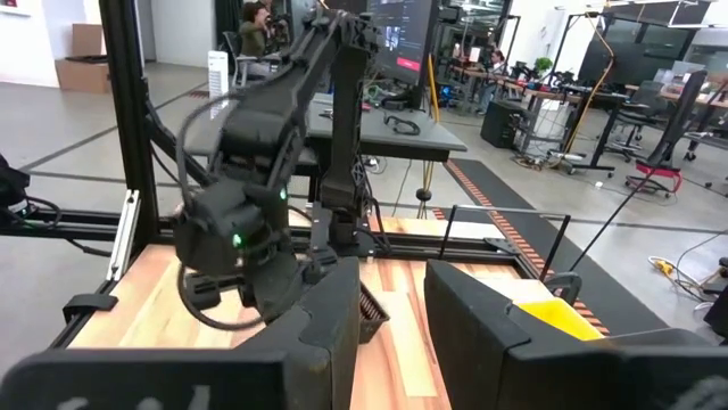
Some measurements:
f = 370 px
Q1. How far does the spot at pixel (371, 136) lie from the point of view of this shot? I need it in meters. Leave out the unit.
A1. 1.01

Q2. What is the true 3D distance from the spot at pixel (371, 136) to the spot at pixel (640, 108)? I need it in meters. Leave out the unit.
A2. 4.23

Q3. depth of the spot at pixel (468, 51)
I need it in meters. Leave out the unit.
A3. 4.86

